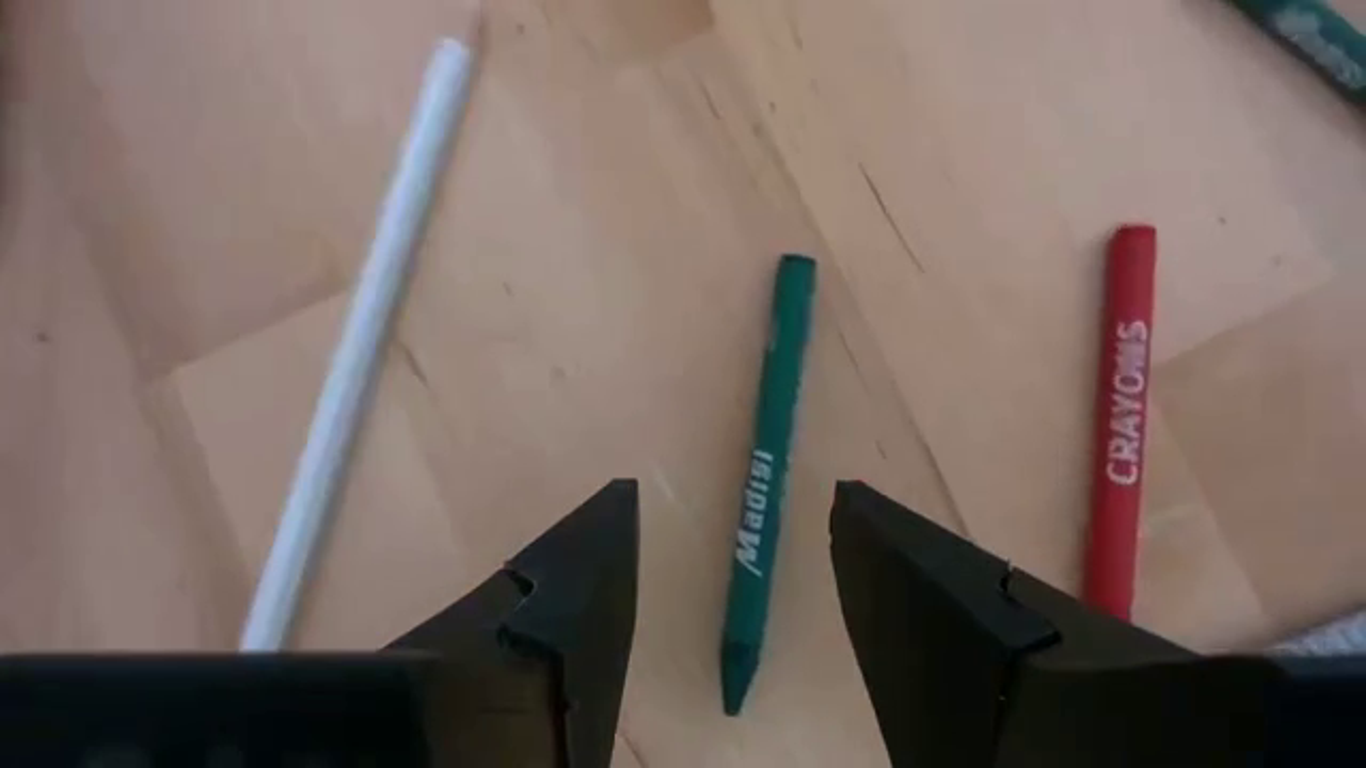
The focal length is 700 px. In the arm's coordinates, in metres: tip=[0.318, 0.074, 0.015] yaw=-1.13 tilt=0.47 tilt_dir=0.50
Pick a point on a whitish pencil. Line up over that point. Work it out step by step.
Whitish pencil: at (353, 342)
Going straight down, the gripper lands at: (736, 496)
Offset right in the picture ≈ -0.075 m
Offset up in the picture ≈ 0.030 m
Picture right, in the arm's axes = (cos(yaw), sin(yaw)) = (cos(-1.13), sin(-1.13)) = (0.427, -0.904)
Picture up, in the arm's axes = (-sin(yaw), cos(yaw)) = (0.904, 0.427)
Move = offset right × picture right + offset up × picture up = -0.075 × (0.427, -0.904) + 0.030 × (0.904, 0.427) = (-0.005, 0.081) m
New position = tip + move = (0.318, 0.074) + (-0.005, 0.081) = (0.313, 0.155) m
Length of the move = √((-0.005)² + 0.081²) = 0.081 m
Already lined up (within 0.02 m)? 0.081 ≥ 0.02, so no
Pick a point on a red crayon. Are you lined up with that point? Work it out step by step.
Red crayon: at (1119, 408)
Going straight down, the gripper lands at: (736, 496)
Offset right in the picture ≈ 0.075 m
Offset up in the picture ≈ 0.016 m
Picture right, in the arm's axes = (cos(yaw), sin(yaw)) = (cos(-1.13), sin(-1.13)) = (0.427, -0.904)
Picture up, in the arm's axes = (-sin(yaw), cos(yaw)) = (0.904, 0.427)
Move = offset right × picture right + offset up × picture up = 0.075 × (0.427, -0.904) + 0.016 × (0.904, 0.427) = (0.046, -0.061) m
New position = tip + move = (0.318, 0.074) + (0.046, -0.061) = (0.364, 0.013) m
Length of the move = √(0.046² + (-0.061)²) = 0.076 m
Lined up (within 0.02 m)? 0.076 ≥ 0.02, so no
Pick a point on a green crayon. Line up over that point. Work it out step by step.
Green crayon: at (763, 502)
Going straight down, the gripper lands at: (736, 496)
Offset right in the picture ≈ 0.005 m
Offset up in the picture ≈ -0.001 m
Picture right, in the arm's axes = (cos(yaw), sin(yaw)) = (cos(-1.13), sin(-1.13)) = (0.427, -0.904)
Picture up, in the arm's axes = (-sin(yaw), cos(yaw)) = (0.904, 0.427)
Move = offset right × picture right + offset up × picture up = 0.005 × (0.427, -0.904) + (-0.001) × (0.904, 0.427) = (0.001, -0.005) m
New position = tip + move = (0.318, 0.074) + (0.001, -0.005) = (0.319, 0.069) m
Length of the move = √(0.001² + (-0.005)²) = 0.005 m
Already lined up (within 0.02 m)? 0.005 < 0.02, so yes
